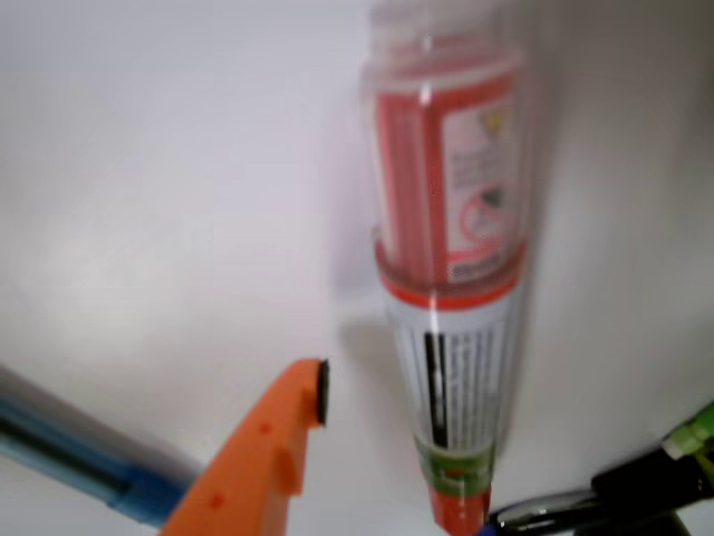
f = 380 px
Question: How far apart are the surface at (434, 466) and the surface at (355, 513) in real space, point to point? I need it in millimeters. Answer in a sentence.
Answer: From the surface at (434, 466) to the surface at (355, 513) it is 68 mm.

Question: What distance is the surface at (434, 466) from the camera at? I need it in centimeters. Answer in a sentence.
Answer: The distance between the lens and the surface at (434, 466) is 8.5 cm.

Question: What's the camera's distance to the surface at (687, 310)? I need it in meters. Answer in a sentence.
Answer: Relative to the camera, the surface at (687, 310) sits at a depth of 0.095 m.

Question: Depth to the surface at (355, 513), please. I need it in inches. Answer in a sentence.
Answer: The surface at (355, 513) has a depth from the camera of 5.3 in.

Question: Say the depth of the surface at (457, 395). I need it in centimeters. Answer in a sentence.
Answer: The surface at (457, 395) is at a depth of 6.5 cm.

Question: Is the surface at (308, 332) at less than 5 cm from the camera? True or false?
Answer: False

